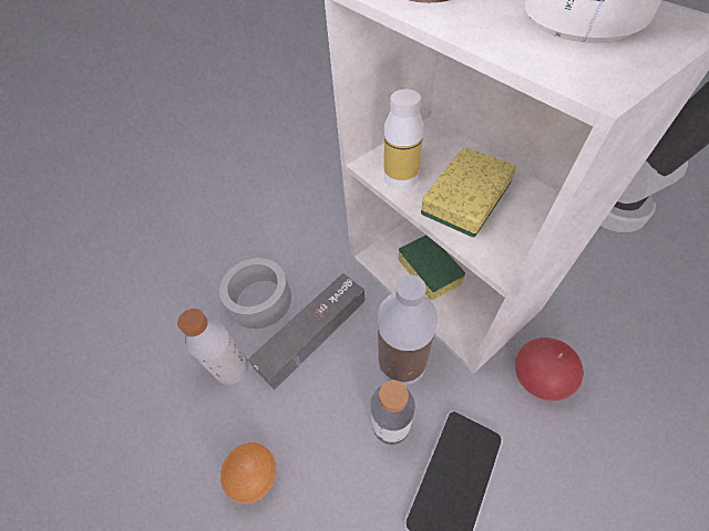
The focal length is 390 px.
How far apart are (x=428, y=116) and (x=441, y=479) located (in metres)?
0.471

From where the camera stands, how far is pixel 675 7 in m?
0.287

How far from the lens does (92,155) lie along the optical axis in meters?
0.873

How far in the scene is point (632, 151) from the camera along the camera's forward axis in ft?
0.974

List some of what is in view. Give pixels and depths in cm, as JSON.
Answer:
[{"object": "bottle", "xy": [406, 331], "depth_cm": 42.0}, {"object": "sponge", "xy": [431, 266], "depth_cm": 60.5}, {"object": "box", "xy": [307, 331], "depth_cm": 55.5}]

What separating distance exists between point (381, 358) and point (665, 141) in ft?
1.627

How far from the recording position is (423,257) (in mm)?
615

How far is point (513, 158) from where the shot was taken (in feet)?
1.574

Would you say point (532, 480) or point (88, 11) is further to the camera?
point (88, 11)

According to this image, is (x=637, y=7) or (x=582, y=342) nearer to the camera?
(x=637, y=7)

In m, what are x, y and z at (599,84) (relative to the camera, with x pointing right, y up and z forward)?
(0.148, 0.109, 0.237)

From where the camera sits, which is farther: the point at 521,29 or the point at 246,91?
the point at 246,91

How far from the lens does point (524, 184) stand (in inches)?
18.33

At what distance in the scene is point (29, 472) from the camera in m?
0.504

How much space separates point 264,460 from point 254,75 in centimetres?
93.9

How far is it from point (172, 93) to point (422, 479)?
3.384ft

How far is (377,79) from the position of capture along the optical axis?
44.3cm

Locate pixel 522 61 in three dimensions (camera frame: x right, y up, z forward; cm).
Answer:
(10.9, 13.3, 25.6)
